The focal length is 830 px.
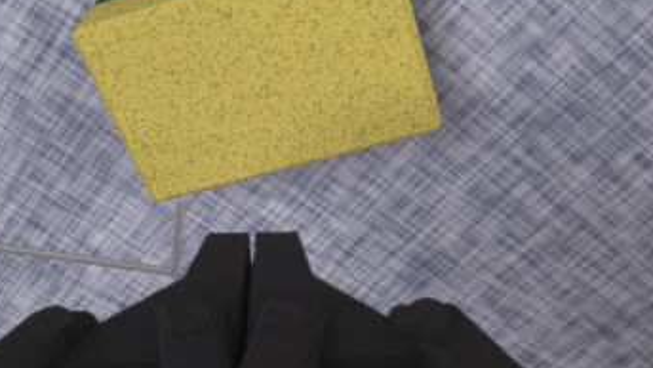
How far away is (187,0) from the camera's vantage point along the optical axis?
0.207 metres

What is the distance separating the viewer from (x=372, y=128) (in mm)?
224

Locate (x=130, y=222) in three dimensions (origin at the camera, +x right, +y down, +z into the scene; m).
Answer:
(-0.065, 0.013, 0.275)

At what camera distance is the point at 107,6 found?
0.221 m

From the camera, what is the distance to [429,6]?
234 millimetres

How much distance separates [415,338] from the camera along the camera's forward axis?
0.294ft

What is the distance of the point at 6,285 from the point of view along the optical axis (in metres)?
0.289

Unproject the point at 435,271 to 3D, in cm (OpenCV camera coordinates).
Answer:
(3.7, 3.0, 28.4)

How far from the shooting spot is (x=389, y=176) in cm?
26.4

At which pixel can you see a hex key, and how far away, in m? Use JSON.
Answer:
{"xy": [77, 258], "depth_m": 0.280}

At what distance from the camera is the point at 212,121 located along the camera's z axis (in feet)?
0.734

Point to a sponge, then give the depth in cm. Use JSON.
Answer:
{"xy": [263, 60], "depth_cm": 21.4}
